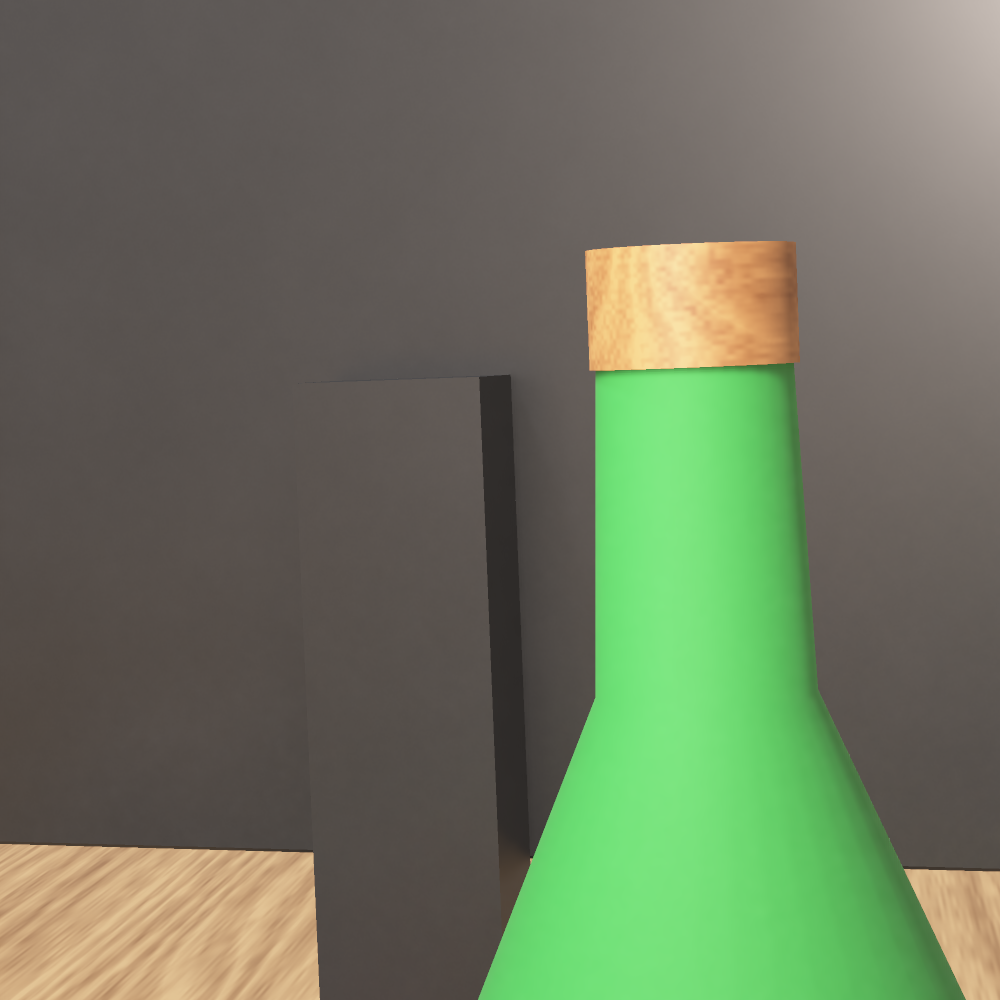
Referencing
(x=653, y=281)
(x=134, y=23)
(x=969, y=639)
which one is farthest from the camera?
(x=134, y=23)

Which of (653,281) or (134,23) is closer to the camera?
(653,281)

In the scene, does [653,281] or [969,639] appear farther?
[969,639]

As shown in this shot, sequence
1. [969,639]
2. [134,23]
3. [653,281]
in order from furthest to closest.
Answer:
[134,23], [969,639], [653,281]

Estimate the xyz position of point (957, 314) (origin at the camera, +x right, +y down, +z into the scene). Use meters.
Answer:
(0.120, -0.049, 0.719)

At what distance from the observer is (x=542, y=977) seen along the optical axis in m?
0.38

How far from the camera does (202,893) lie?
1.48 metres

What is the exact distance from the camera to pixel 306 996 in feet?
4.05

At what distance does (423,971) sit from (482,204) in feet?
0.70

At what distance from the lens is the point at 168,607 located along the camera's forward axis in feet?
2.64

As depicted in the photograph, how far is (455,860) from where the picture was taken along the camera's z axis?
74.9cm

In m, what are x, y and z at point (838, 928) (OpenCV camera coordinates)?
(0.046, 0.058, 0.372)

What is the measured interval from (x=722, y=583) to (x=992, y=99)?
0.37 meters

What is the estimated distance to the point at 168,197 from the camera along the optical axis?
0.80m

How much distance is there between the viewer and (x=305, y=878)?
151.1cm

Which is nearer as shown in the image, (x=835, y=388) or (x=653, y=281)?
(x=653, y=281)

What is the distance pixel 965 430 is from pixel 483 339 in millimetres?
137

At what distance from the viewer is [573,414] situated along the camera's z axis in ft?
2.48

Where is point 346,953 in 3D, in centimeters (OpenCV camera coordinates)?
(-4.3, 12.6, 76.2)

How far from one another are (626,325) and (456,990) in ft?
1.33

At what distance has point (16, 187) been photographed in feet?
2.66

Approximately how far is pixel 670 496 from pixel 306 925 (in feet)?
3.40

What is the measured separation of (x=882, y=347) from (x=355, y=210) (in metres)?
0.16
